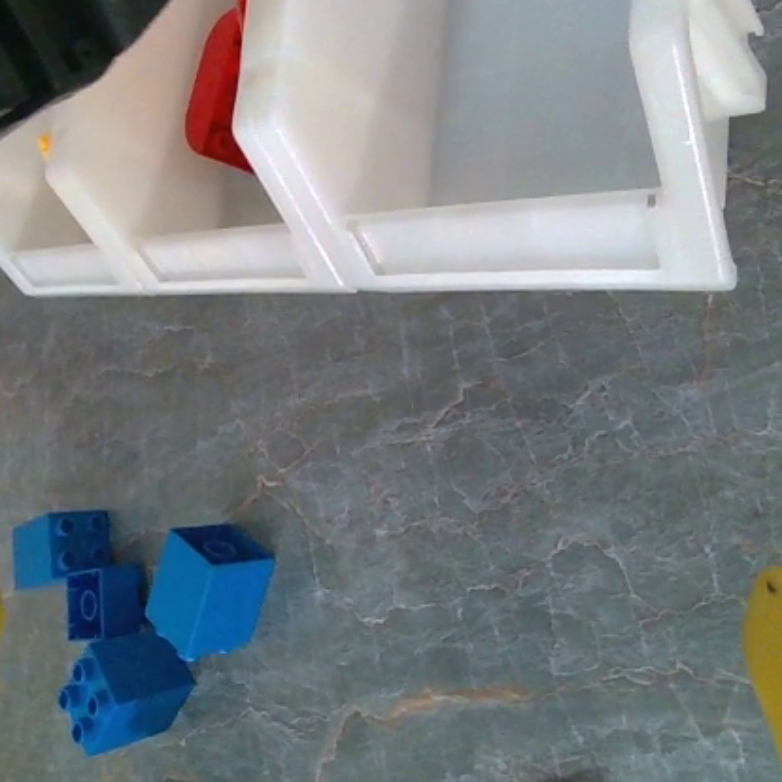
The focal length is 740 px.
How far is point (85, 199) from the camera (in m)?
0.30
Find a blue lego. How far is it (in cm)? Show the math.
Position in the image: (55, 544)
Endpoints: (14, 552), (110, 545)
Apparent span = √((110 - 14)² + (552 - 545)²) = 96 px
Actual span ≈ 4.8 cm
Distance from the camera = focal length × actual span / apparent span = 740 × 4.8 / 96 = 37.0 cm
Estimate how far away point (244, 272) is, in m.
0.28
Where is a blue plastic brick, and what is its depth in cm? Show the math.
Position in the image: (210, 578)
Endpoints: (189, 660), (227, 526)
Apparent span = √((227 - 189)² + (660 - 526)²) = 139 px
Actual span ≈ 5.3 cm
Distance from the camera = focal length × actual span / apparent span = 740 × 5.3 / 139 = 28.2 cm
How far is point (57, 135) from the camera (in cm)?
29.9
